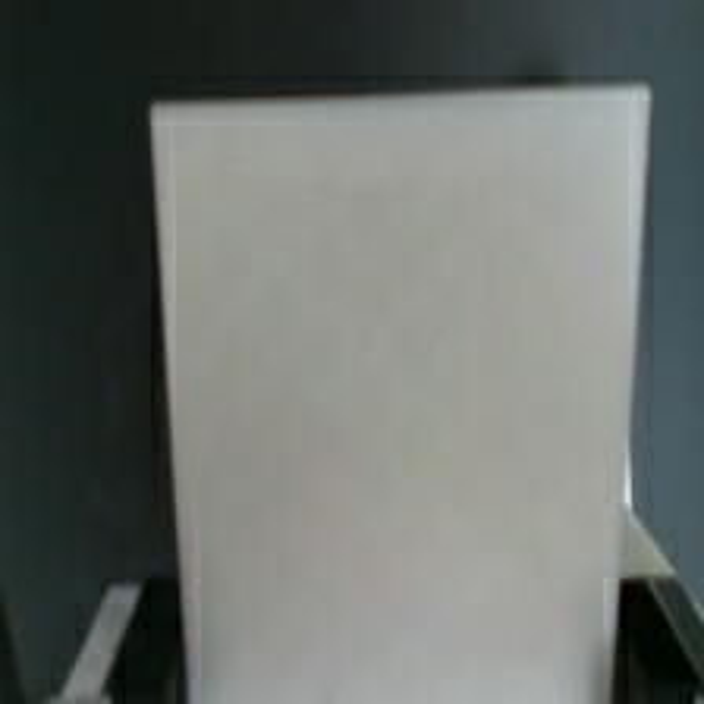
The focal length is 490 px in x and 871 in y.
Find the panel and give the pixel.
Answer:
[378,347]

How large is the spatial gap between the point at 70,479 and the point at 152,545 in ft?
0.154

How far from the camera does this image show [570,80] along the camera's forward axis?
0.811 feet

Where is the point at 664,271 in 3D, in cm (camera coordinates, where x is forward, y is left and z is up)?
(26.3, -16.2, 2.2)

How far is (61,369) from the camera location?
261 millimetres

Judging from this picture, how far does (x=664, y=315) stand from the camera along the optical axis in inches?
10.48

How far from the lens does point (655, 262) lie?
0.859ft

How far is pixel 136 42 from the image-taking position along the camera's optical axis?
239 mm

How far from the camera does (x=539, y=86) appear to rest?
0.247 metres

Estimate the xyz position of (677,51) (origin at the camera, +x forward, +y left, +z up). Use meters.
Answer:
(0.247, -0.159, 0.083)

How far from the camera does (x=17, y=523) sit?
0.891 feet

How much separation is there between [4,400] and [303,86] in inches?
7.21

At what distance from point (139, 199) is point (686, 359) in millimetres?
292

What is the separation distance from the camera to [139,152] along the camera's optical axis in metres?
0.246

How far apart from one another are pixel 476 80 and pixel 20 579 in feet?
0.946
